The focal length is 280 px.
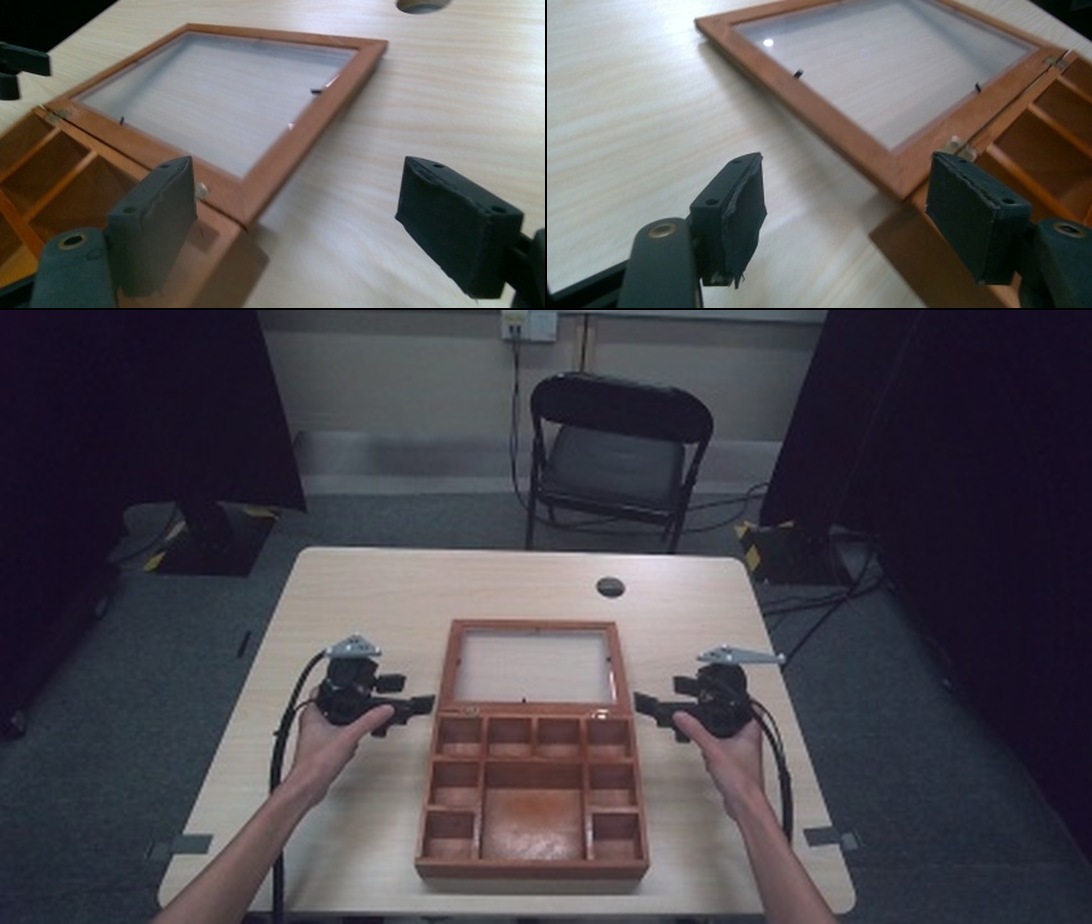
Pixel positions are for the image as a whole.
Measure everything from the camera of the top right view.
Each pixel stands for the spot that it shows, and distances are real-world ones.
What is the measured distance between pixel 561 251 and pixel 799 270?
10.8 centimetres

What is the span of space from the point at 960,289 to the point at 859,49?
212mm

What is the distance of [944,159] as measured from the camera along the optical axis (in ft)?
0.30

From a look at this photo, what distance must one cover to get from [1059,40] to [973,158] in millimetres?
401

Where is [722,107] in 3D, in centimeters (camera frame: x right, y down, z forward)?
(-6.5, -3.2, 18.6)

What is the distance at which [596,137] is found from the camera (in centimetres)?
15.5

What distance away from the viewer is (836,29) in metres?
0.27

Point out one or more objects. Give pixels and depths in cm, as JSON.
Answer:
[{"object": "box", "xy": [1035, 148], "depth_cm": 19.1}]

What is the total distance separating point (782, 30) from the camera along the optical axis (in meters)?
0.25

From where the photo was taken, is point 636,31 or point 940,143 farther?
point 636,31

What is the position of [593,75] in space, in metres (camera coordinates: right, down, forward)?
(-0.143, -0.050, 0.175)

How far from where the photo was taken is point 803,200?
0.540 feet

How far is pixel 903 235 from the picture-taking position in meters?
0.14

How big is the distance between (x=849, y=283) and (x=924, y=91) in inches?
7.07

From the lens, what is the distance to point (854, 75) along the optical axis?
238 mm

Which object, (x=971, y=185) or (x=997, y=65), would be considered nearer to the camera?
(x=971, y=185)

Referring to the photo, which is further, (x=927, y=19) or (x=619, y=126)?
(x=927, y=19)

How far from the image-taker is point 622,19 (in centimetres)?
20.7
